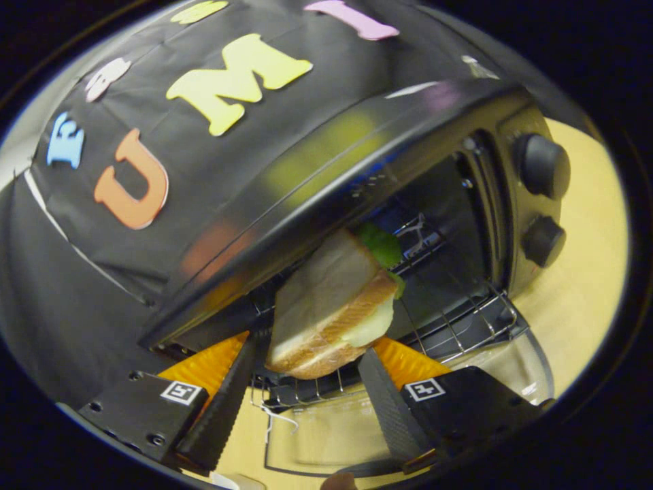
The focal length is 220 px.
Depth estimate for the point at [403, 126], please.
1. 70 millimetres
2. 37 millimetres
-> 1
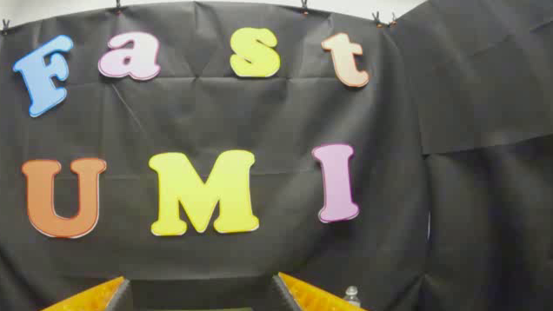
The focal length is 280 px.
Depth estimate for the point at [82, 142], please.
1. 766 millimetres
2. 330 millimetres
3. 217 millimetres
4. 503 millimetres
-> 1
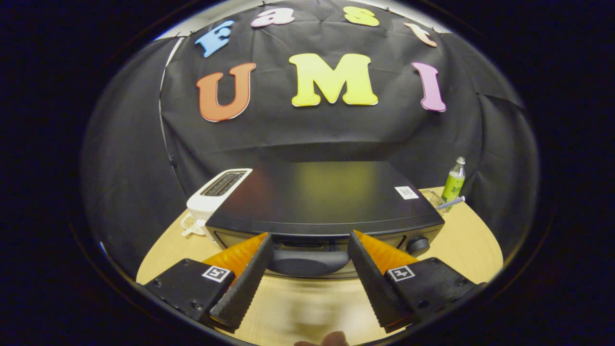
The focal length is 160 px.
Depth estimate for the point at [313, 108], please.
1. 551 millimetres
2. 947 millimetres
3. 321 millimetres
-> 1
